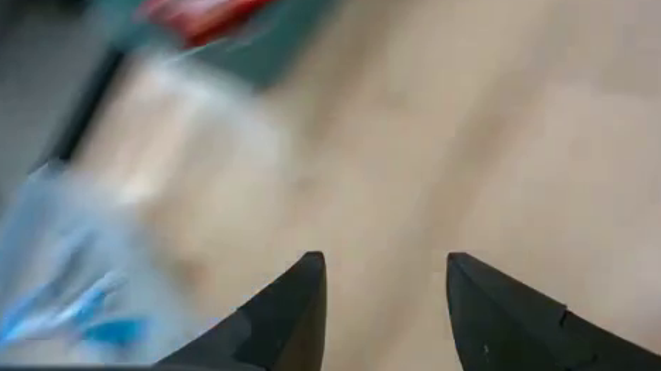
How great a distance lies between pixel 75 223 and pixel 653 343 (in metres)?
0.351

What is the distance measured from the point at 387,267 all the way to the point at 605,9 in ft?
0.601

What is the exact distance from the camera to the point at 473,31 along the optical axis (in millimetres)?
273

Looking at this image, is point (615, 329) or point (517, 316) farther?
point (615, 329)

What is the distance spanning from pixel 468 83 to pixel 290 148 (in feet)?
0.413

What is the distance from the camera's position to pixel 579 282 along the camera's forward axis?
214mm

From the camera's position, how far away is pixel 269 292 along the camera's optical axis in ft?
0.269

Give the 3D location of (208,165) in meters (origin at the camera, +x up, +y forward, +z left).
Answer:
(0.015, 0.355, 0.094)

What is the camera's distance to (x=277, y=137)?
1.076 ft

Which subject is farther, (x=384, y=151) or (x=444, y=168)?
(x=384, y=151)

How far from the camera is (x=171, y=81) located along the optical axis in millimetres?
403

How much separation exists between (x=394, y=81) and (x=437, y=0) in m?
0.058

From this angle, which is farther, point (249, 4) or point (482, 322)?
point (249, 4)

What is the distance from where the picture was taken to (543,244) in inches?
8.90

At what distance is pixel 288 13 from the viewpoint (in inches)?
11.44

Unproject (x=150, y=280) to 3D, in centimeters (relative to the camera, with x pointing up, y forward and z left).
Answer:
(-6.2, 30.1, 11.8)

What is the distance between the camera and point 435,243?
0.253m
